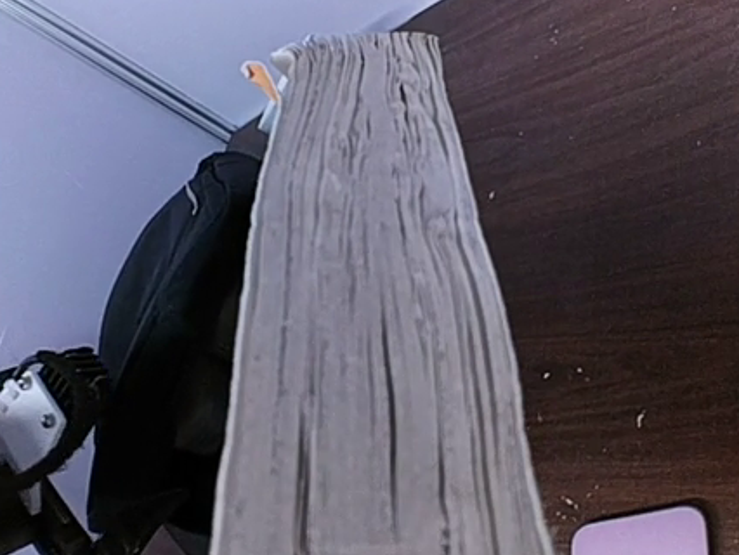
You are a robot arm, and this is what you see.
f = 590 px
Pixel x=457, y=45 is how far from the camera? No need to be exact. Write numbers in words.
Five hundred thirty-nine millimetres
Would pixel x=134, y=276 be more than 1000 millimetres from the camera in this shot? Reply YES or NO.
NO
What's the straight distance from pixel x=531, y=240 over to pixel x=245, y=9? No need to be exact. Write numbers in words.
Five hundred fifty-one millimetres
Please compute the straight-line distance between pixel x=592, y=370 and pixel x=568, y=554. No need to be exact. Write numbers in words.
One hundred millimetres
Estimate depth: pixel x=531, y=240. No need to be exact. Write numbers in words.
Three hundred seventy-four millimetres
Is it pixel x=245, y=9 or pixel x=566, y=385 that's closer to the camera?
Pixel x=566, y=385
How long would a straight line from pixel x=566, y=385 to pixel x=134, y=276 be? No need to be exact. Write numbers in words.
Four hundred eleven millimetres
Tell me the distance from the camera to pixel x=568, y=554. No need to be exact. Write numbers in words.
Two hundred sixty-five millimetres
